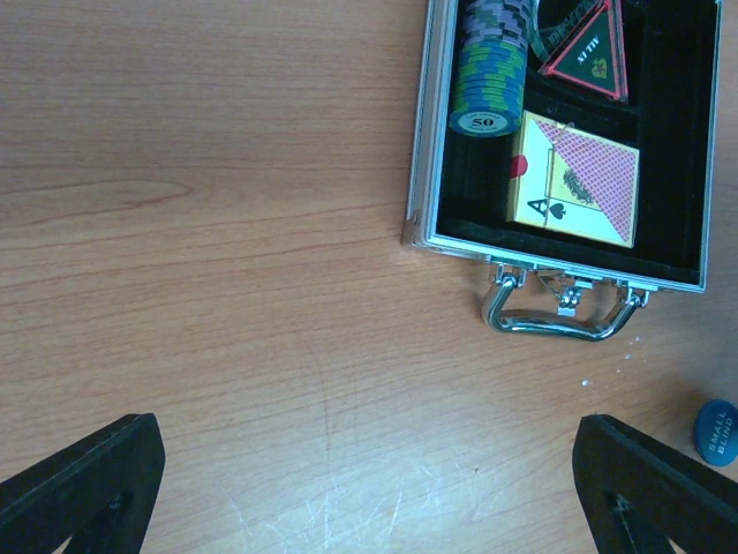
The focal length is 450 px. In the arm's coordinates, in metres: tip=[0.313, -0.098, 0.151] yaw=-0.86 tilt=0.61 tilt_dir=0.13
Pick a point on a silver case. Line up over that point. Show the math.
Silver case: pixel (418, 127)
Going straight down, the gripper lands at: (268, 365)
Gap right in the image: about 0.082 m
Gap up in the image: about 0.130 m
Image right, in the arm's axes = (cos(yaw), sin(yaw)) = (cos(-0.86), sin(-0.86)) = (0.652, -0.758)
Image up, in the arm's axes = (-sin(yaw), cos(yaw)) = (0.758, 0.652)
Move = gap right * image right + gap up * image up = 0.082 * (0.652, -0.758) + 0.130 * (0.758, 0.652) = (0.152, 0.023) m
Goal = tip + move = (0.313, -0.098) + (0.152, 0.023) = (0.465, -0.075) m
Length of the move = sqrt(0.152^2 + 0.023^2) = 0.154 m
Lined up to begin with (within 0.02 m)? 0.154 >= 0.02, so no
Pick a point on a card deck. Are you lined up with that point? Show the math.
Card deck: pixel (577, 179)
Going straight down, the gripper lands at: (268, 365)
Gap right in the image: about 0.175 m
Gap up in the image: about 0.103 m
Image right, in the arm's axes = (cos(yaw), sin(yaw)) = (cos(-0.86), sin(-0.86)) = (0.652, -0.758)
Image up, in the arm's axes = (-sin(yaw), cos(yaw)) = (0.758, 0.652)
Move = gap right * image right + gap up * image up = 0.175 * (0.652, -0.758) + 0.103 * (0.758, 0.652) = (0.192, -0.065) m
Goal = tip + move = (0.313, -0.098) + (0.192, -0.065) = (0.505, -0.163) m
Length of the move = sqrt(0.192^2 + (-0.065)^2) = 0.203 m
Lined up (within 0.02 m)? 0.203 >= 0.02, so no
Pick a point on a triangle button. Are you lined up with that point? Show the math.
Triangle button: pixel (588, 52)
Going straight down, the gripper lands at: (268, 365)
Gap right in the image: about 0.190 m
Gap up in the image: about 0.186 m
Image right, in the arm's axes = (cos(yaw), sin(yaw)) = (cos(-0.86), sin(-0.86)) = (0.652, -0.758)
Image up, in the arm's axes = (-sin(yaw), cos(yaw)) = (0.758, 0.652)
Move = gap right * image right + gap up * image up = 0.190 * (0.652, -0.758) + 0.186 * (0.758, 0.652) = (0.265, -0.023) m
Goal = tip + move = (0.313, -0.098) + (0.265, -0.023) = (0.578, -0.121) m
Length of the move = sqrt(0.265^2 + (-0.023)^2) = 0.266 m
Lined up (within 0.02 m)? 0.266 >= 0.02, so no
